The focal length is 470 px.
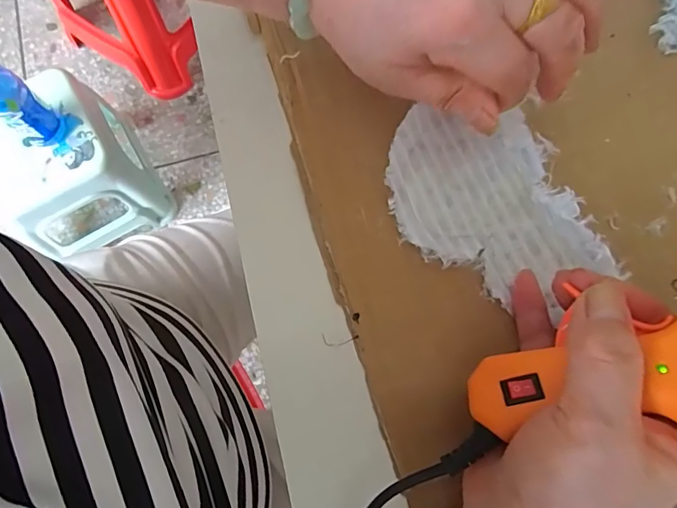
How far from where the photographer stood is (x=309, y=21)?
227 millimetres

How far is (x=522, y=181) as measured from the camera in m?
0.259

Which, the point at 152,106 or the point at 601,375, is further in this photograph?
the point at 152,106

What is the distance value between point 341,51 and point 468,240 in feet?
0.375

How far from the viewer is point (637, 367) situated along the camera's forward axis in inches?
6.66

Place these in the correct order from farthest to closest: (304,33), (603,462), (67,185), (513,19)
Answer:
(67,185)
(304,33)
(513,19)
(603,462)

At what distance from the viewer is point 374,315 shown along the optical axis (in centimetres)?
24.7

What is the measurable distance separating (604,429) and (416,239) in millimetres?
120

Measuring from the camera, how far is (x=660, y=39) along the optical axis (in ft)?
0.943

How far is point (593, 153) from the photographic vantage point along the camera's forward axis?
0.891ft

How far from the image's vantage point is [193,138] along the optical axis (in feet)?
3.656

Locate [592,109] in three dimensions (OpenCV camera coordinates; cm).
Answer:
(13.9, -8.0, 27.7)

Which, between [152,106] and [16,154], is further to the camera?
[152,106]

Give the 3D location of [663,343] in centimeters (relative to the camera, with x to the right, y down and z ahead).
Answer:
(11.6, 3.3, 18.1)

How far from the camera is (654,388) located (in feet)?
0.582

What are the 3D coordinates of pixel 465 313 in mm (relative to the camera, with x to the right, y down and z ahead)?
(64, 31, 246)

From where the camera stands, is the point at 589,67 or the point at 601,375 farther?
the point at 589,67

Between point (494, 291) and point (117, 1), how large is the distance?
1.029m

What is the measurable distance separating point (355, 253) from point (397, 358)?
0.194 ft

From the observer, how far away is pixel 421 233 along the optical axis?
0.827ft

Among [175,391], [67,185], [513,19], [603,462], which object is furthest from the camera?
[67,185]

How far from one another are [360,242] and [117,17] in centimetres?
100.4
